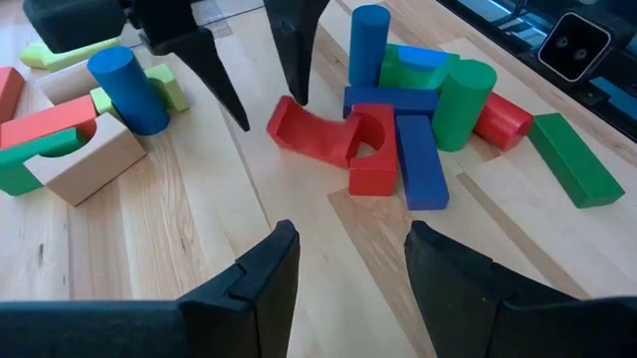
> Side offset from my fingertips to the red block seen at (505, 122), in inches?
Right 4.7 in.
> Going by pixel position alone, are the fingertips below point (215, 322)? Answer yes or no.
No.
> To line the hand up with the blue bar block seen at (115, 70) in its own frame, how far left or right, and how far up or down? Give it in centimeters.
Left 14.6 cm, then up 5.3 cm.
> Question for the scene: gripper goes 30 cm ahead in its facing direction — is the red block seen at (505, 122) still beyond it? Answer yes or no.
No.
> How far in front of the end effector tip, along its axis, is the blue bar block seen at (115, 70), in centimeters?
~12.6 cm.
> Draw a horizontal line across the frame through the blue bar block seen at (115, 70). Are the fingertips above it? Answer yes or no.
No.
